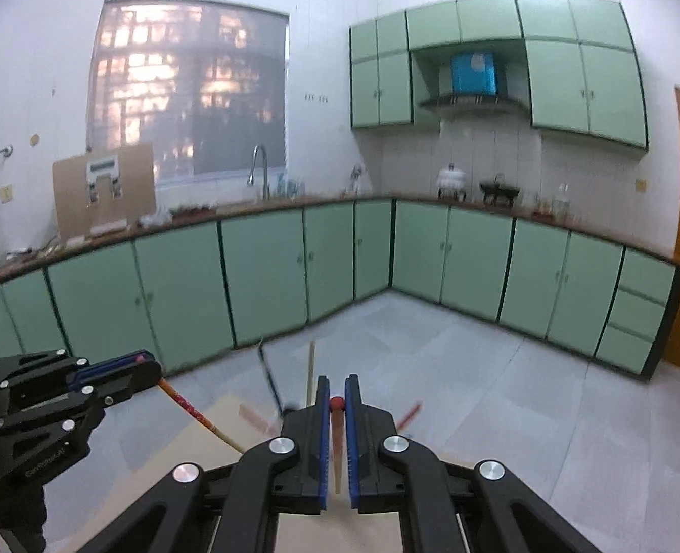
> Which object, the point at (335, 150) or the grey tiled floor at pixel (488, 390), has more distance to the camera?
The point at (335, 150) is more distant.
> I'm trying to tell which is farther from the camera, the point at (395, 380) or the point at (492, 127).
The point at (492, 127) sits farther back.
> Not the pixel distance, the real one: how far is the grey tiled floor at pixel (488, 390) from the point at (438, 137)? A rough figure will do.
Around 2.1 m.
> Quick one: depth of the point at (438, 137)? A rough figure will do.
The point at (438, 137) sits about 2.4 m away.
